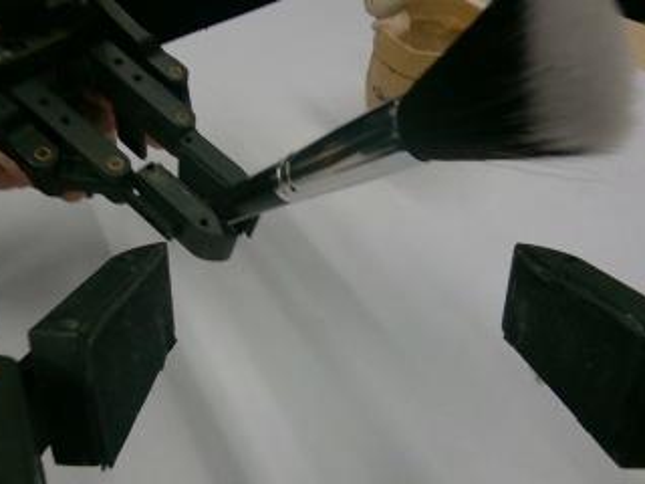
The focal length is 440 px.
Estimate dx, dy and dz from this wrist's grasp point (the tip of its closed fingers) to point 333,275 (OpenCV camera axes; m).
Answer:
(0.003, 0.013, 0.145)

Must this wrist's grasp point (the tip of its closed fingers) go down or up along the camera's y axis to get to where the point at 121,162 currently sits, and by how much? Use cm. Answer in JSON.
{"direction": "up", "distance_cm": 3.4}

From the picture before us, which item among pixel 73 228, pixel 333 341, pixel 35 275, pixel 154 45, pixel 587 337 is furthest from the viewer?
pixel 73 228

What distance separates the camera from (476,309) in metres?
0.238

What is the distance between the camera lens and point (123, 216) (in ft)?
0.990

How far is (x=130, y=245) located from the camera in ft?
0.934

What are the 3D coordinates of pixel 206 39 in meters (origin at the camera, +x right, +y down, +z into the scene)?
(-0.121, -0.211, 0.448)

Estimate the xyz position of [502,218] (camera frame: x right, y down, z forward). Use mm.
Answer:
(110, -14, 274)

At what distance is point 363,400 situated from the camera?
0.699 ft

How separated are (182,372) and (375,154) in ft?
0.608

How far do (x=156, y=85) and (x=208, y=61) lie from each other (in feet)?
0.935

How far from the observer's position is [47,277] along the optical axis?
0.274 m

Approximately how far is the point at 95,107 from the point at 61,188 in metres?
0.059

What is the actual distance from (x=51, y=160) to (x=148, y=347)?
0.091m

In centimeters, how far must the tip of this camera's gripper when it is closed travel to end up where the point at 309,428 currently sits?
12.4

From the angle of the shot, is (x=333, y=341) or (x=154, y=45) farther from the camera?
(x=333, y=341)

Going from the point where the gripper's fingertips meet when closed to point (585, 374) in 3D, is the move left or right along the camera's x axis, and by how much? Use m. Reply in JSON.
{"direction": "right", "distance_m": 0.040}

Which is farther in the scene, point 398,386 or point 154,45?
point 398,386

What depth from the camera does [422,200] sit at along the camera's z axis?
28.9 centimetres

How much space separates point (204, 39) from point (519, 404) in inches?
16.98

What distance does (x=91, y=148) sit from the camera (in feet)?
0.470

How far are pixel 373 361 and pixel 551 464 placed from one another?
86mm

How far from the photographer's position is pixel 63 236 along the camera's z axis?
0.965ft

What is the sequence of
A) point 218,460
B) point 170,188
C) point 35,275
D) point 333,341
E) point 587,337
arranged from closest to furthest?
point 587,337 < point 170,188 < point 218,460 < point 333,341 < point 35,275

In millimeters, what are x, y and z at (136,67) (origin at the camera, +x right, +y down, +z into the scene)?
(-72, -67, 164)

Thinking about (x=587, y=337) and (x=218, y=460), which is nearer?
(x=587, y=337)

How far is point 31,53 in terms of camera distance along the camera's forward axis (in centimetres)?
14.4
